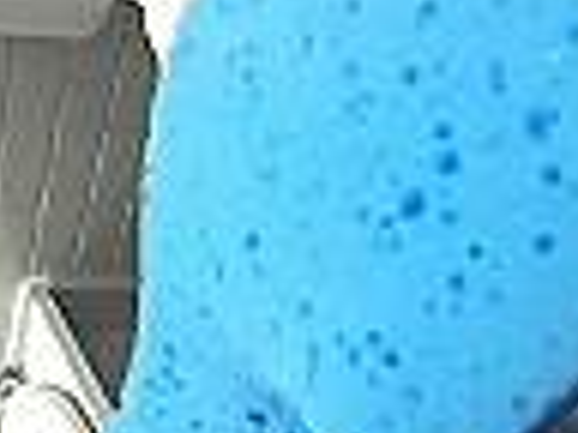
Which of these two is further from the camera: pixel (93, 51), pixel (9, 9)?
pixel (93, 51)

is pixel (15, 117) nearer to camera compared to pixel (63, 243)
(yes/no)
yes

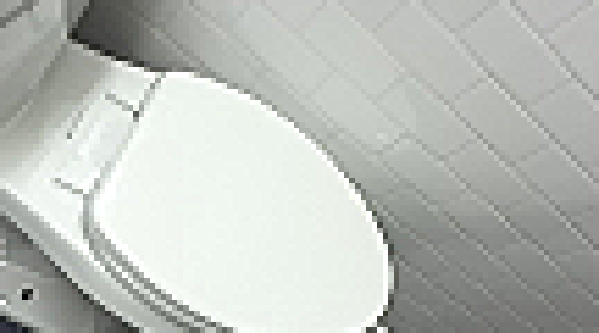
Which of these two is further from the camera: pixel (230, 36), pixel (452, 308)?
pixel (452, 308)

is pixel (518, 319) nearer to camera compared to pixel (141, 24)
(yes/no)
no

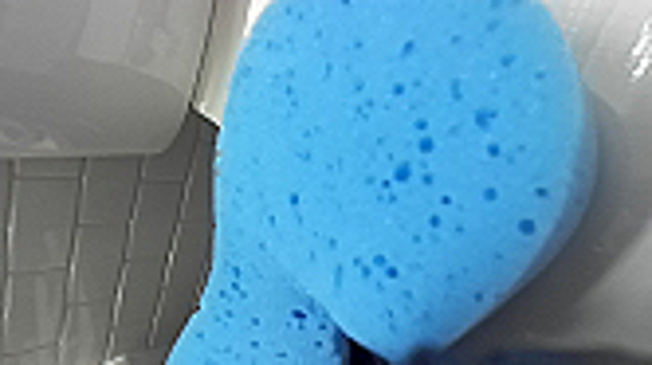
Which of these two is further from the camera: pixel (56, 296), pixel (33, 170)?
pixel (56, 296)

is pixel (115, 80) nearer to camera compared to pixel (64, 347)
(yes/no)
yes

